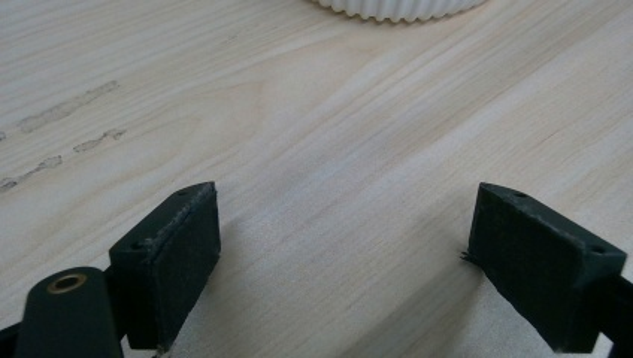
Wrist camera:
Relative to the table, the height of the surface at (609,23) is 0 mm.
